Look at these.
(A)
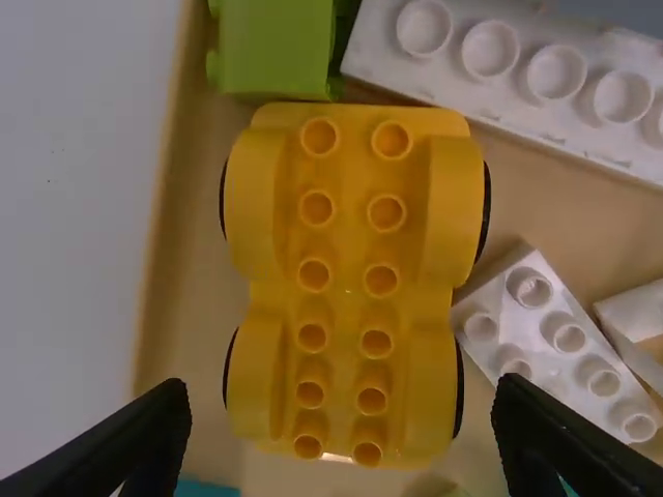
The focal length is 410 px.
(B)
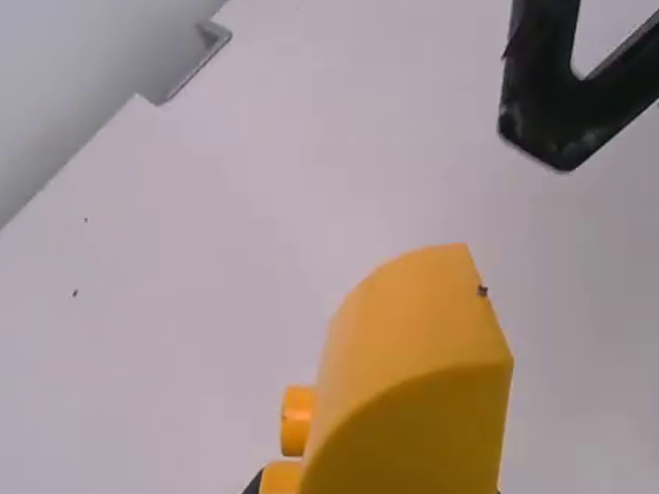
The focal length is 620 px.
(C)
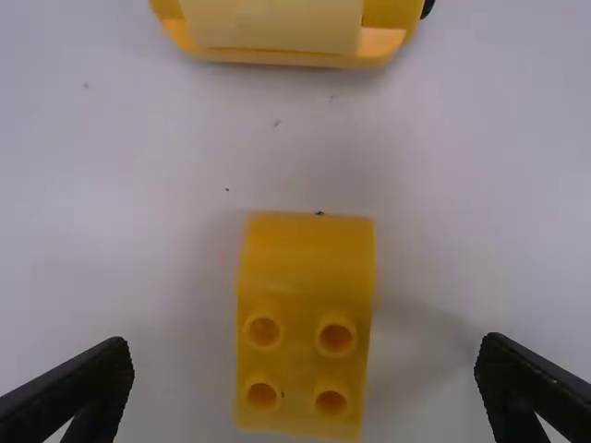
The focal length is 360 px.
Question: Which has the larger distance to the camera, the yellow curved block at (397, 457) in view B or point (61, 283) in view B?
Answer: Point (61, 283) in view B sits farther back.

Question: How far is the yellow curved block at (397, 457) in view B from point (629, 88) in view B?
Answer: My estimate is 2.8 inches.

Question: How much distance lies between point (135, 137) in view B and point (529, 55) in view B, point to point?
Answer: 12.6 inches or so.

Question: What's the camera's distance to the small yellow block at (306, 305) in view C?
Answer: 3.2 inches, roughly.

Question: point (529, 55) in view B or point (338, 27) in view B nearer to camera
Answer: Point (529, 55) in view B is nearer.

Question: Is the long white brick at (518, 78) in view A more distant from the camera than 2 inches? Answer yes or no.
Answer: Yes

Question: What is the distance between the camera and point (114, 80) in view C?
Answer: Roughly 3.9 inches.

